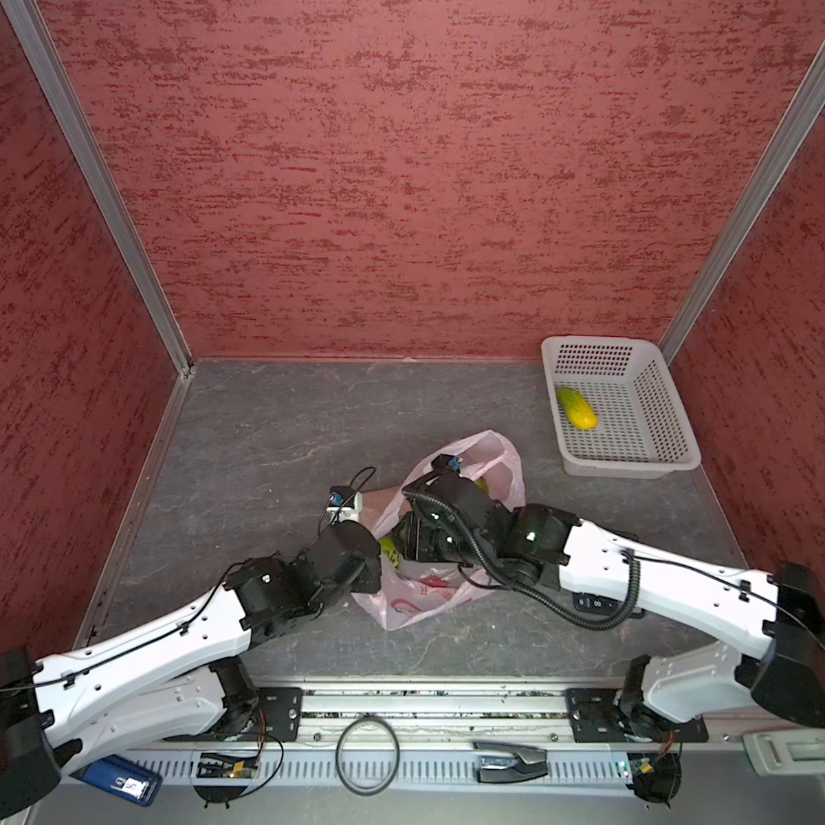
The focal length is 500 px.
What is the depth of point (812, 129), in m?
0.825
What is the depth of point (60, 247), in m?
0.827
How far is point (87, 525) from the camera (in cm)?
89.8
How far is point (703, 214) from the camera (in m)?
0.984
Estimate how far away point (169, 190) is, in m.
0.936
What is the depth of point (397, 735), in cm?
74.2
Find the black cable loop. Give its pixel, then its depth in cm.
(353, 722), 73.6 cm
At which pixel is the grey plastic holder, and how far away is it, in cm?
(771, 752), 69.7 cm
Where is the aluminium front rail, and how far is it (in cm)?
(391, 732), 73.1 cm
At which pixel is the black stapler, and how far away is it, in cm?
(497, 762), 69.7 cm
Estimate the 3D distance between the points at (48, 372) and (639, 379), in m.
1.180
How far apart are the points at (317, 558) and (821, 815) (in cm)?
82.5
